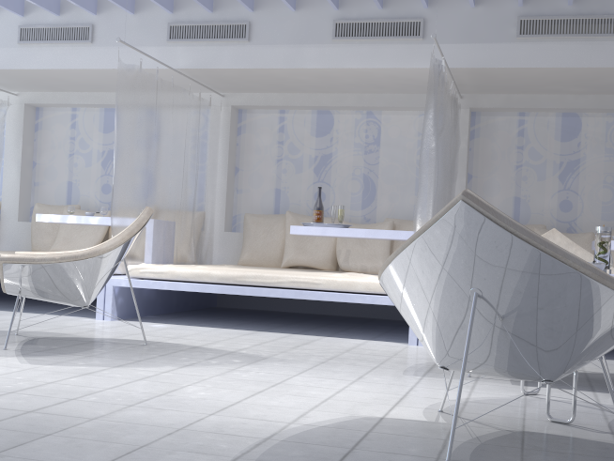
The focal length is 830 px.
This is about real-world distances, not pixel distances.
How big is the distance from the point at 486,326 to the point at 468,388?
1263 millimetres

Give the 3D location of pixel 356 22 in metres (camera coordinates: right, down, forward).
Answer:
(0.38, -1.61, 6.47)

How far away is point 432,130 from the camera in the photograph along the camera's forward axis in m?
5.37

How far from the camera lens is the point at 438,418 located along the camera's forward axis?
2904 millimetres

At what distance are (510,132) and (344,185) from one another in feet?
5.12

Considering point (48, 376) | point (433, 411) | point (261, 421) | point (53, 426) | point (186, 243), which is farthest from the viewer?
point (186, 243)

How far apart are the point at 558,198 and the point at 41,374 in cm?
507

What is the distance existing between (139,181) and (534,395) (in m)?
3.69

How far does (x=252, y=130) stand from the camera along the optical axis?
7.96m

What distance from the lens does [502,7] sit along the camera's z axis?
620 centimetres

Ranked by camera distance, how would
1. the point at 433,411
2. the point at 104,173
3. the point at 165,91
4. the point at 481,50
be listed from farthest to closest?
the point at 104,173 > the point at 165,91 > the point at 481,50 > the point at 433,411

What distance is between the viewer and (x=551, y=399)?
135 inches

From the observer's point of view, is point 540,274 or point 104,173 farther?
point 104,173

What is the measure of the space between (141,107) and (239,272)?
1.60 m

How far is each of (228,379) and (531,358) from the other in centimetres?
149

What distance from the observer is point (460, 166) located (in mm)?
7224

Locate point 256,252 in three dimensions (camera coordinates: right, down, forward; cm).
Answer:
(-45, 20, 750)

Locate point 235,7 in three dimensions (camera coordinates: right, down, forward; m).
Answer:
(-0.58, -1.80, 6.76)

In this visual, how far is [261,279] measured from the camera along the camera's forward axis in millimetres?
5568

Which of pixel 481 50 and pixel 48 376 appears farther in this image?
pixel 481 50

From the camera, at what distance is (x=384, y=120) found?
7625 mm

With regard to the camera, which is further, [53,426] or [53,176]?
[53,176]

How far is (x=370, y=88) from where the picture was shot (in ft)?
23.8
